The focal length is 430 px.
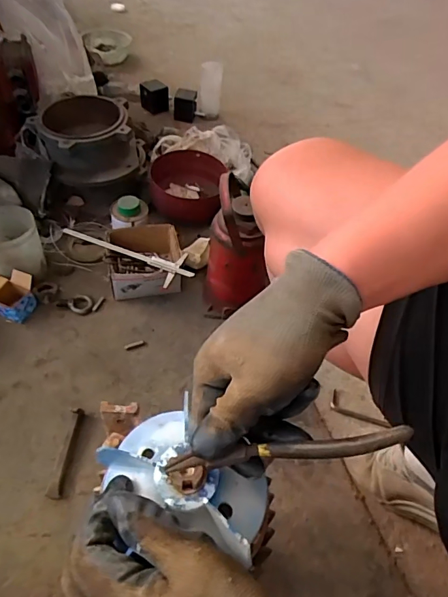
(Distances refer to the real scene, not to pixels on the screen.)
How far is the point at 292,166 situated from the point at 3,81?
0.892 m

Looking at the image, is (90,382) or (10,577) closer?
(10,577)

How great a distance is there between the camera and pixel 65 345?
2.802ft

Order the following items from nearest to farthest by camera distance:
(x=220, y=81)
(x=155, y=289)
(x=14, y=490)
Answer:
(x=14, y=490), (x=155, y=289), (x=220, y=81)

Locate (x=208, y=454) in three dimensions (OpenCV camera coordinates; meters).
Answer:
(-0.010, 0.106, 0.292)

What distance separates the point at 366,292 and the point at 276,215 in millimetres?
185

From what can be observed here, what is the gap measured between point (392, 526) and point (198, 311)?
0.522 m

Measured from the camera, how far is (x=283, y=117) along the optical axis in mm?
1640

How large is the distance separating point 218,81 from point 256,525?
147.7 cm

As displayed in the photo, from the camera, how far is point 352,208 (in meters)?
0.426

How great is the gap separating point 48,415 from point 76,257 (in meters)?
0.397

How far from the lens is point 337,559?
2.088 ft

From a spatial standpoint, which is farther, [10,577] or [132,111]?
[132,111]

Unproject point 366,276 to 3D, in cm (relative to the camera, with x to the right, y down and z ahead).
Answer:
(9.8, -1.5, 29.7)

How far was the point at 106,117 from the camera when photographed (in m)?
1.106

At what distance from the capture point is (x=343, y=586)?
618mm

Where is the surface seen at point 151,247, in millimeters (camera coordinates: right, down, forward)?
(-169, -119, 1011)

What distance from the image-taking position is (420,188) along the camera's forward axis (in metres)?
0.291

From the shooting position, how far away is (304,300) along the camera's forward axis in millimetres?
285

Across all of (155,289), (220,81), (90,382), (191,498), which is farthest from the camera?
(220,81)

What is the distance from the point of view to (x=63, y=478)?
680 mm

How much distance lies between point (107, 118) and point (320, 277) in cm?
100.9

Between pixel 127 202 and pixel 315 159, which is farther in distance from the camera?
pixel 127 202
